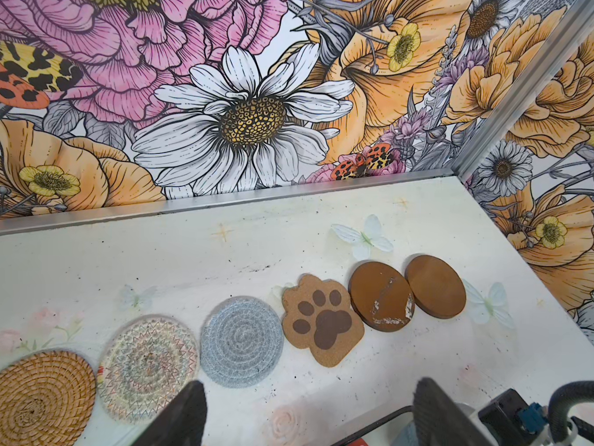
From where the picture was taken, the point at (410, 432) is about 357 millimeters away.
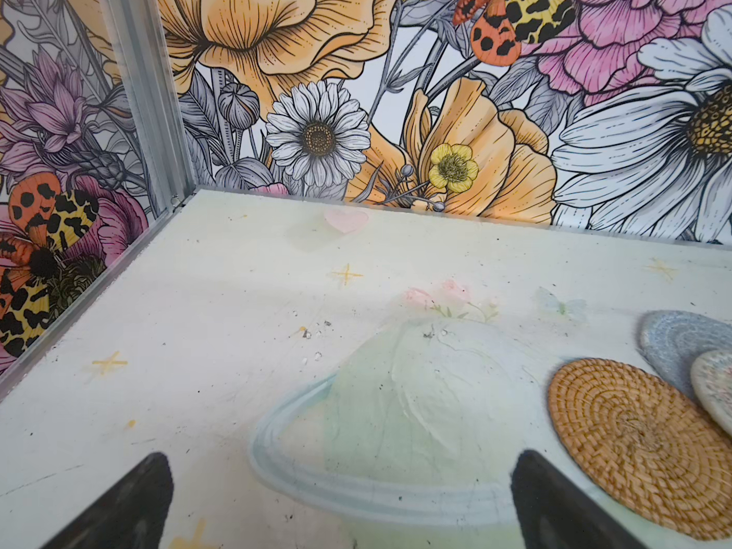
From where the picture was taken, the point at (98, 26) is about 326 millimeters away.
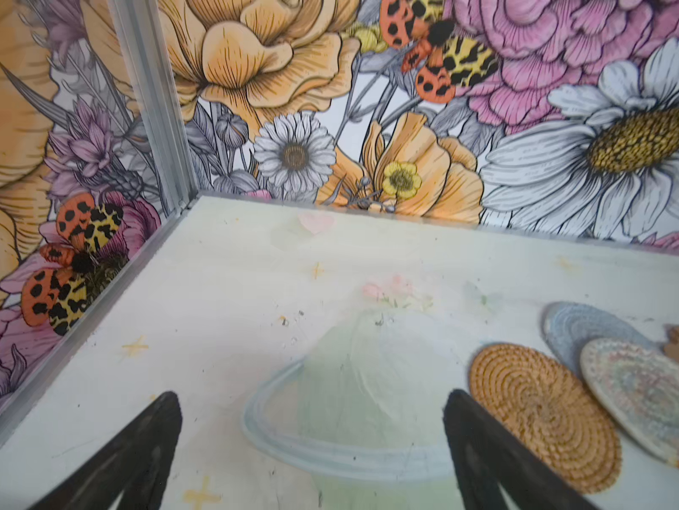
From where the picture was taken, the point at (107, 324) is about 260 millimeters away.
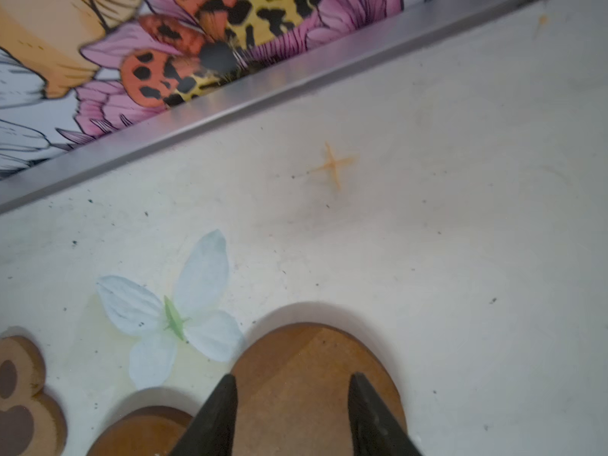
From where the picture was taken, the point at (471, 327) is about 151 millimeters away.
